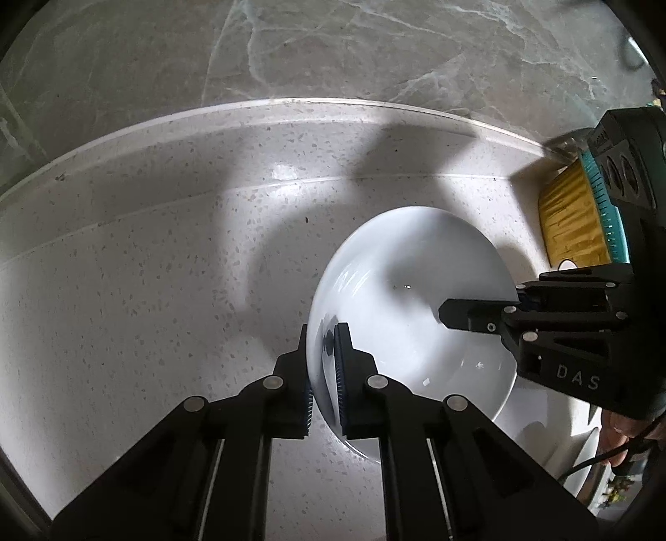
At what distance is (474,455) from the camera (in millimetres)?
46

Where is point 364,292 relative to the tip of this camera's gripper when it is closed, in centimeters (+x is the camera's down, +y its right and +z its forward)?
(-2.4, 2.2, 1.8)

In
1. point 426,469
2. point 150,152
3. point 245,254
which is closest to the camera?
point 426,469

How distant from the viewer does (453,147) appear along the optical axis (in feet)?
0.682

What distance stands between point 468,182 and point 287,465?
13.17 inches

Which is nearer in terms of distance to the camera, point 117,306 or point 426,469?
point 426,469

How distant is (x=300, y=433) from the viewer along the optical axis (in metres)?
0.069

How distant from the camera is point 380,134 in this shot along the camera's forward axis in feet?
0.591

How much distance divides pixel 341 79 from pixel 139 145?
142mm

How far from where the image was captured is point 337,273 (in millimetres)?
121

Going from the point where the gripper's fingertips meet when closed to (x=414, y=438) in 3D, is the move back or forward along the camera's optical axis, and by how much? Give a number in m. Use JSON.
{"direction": "back", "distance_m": 0.076}

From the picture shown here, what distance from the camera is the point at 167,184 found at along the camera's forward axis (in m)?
0.167

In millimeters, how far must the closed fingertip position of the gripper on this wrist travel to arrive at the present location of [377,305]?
41

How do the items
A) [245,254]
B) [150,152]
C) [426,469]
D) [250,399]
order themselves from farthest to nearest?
[245,254] → [150,152] → [250,399] → [426,469]

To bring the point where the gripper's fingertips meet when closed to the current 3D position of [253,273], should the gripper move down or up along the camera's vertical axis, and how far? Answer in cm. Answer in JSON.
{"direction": "up", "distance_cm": 3.4}

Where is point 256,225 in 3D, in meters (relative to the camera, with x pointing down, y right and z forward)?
(-0.037, -0.055, 0.195)

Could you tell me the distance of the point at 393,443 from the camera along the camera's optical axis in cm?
5.4

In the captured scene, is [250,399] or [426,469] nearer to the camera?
[426,469]

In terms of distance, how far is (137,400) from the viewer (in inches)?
5.67

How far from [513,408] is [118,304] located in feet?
1.287

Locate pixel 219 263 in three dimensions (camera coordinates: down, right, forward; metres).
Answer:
(-0.008, -0.081, 0.184)

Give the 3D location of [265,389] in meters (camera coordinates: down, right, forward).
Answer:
(0.037, -0.020, 0.075)

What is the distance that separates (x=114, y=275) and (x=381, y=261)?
8.15 inches

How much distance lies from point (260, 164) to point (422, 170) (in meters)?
0.159

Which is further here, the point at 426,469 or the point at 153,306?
the point at 153,306

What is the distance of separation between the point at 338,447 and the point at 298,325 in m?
0.106

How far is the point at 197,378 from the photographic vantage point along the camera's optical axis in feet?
0.532
